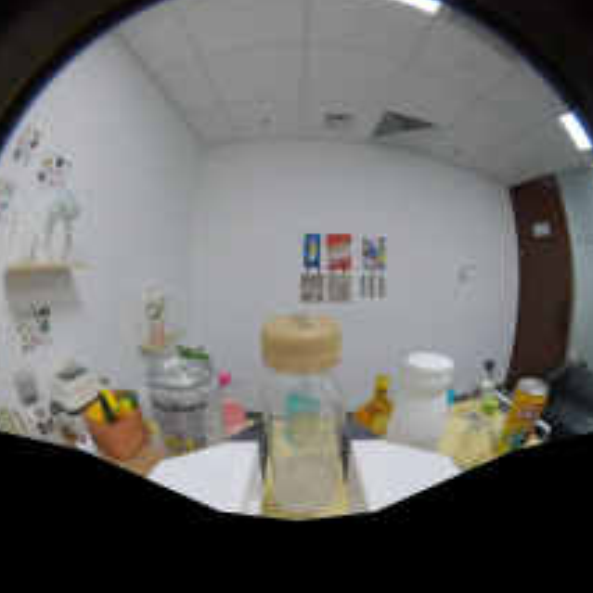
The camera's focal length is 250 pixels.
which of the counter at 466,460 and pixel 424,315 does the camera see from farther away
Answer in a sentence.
Of the pair the counter at 466,460 and pixel 424,315, the one farther out is pixel 424,315.
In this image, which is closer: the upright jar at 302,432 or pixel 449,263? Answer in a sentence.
From the camera's viewpoint, the closer of the upright jar at 302,432 and pixel 449,263 is the upright jar at 302,432.
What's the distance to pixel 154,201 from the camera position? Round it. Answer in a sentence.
The range from the camera to pixel 154,201 is 1.3 meters.
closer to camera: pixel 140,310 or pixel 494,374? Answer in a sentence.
Between pixel 140,310 and pixel 494,374, the lens is nearest to pixel 140,310.
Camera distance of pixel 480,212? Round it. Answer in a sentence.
Looking through the camera, pixel 480,212 is about 1.9 meters away.
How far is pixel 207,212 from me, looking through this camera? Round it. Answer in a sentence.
Pixel 207,212 sits 1.9 meters from the camera.
